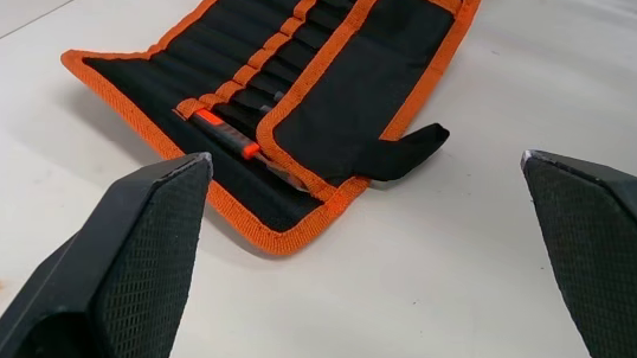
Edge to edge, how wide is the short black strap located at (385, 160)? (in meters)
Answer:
0.018 metres
